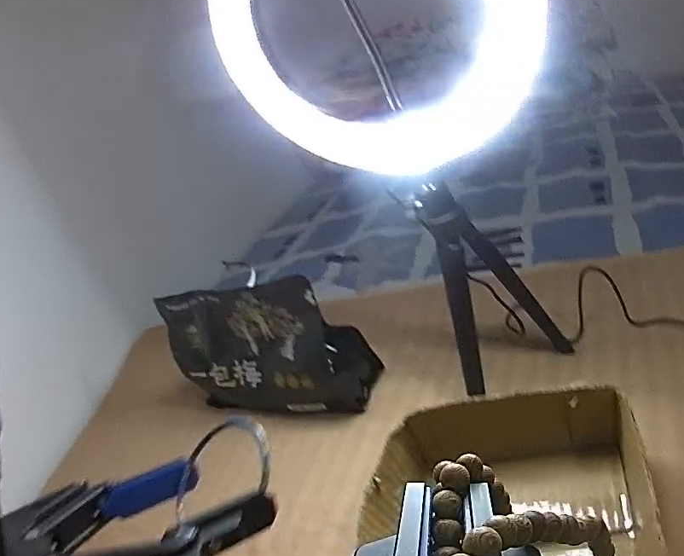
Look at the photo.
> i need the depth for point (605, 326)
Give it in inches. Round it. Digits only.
18
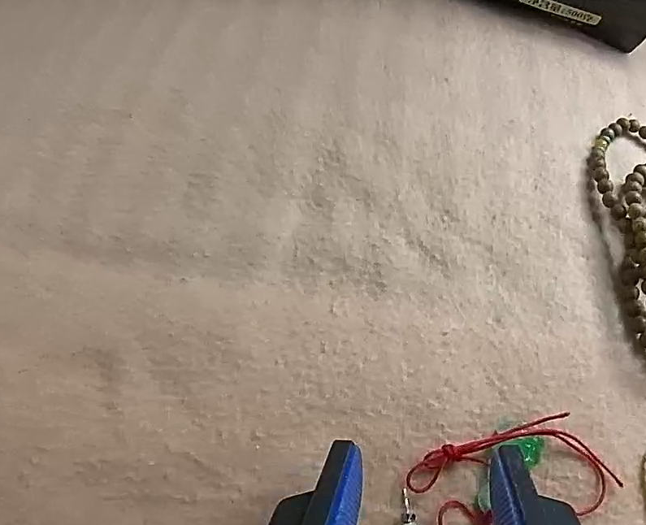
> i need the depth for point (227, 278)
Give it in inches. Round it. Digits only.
6
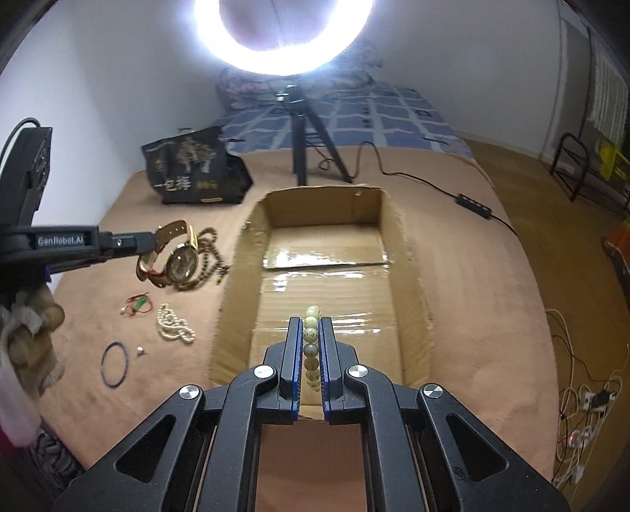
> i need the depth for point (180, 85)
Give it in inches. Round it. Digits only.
27
